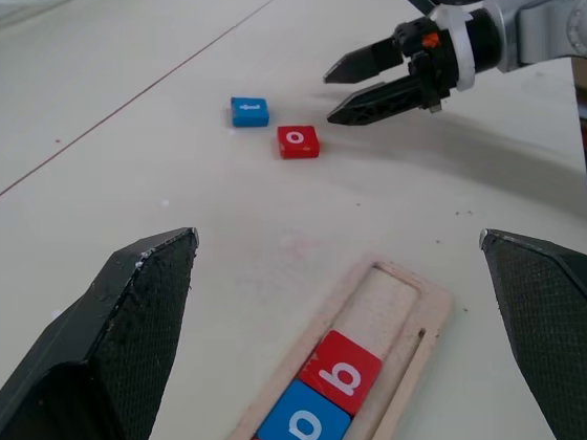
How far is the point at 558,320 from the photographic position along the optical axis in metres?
0.073

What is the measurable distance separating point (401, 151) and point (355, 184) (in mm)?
62

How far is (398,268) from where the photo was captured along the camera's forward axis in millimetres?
255

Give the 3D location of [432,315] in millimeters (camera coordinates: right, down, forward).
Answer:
(79, 55, 234)

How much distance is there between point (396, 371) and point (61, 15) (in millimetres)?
509

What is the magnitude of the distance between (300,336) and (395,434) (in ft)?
0.215

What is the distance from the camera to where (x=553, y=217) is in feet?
0.987

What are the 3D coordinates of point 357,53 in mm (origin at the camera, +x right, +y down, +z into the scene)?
(58, -149, 365)

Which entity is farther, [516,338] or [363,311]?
[363,311]

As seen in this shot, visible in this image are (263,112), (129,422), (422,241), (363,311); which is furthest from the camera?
(263,112)

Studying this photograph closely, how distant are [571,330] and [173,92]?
36.6 centimetres

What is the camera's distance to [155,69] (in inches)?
15.59

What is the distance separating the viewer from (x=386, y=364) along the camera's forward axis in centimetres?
21.2

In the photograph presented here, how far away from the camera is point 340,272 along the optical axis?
0.831ft

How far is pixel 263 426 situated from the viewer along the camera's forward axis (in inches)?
7.17

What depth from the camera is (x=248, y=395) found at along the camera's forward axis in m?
0.200

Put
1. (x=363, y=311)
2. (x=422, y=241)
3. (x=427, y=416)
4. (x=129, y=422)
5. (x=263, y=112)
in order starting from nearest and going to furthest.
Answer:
1. (x=129, y=422)
2. (x=427, y=416)
3. (x=363, y=311)
4. (x=422, y=241)
5. (x=263, y=112)

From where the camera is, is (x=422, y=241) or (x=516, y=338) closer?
(x=516, y=338)

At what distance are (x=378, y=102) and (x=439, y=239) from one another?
0.121m

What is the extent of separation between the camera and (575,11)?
0.271 meters

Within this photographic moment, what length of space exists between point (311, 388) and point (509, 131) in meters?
0.309

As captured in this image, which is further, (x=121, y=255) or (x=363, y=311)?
(x=363, y=311)

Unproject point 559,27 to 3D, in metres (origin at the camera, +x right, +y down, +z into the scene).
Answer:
(0.188, -0.136, 0.282)
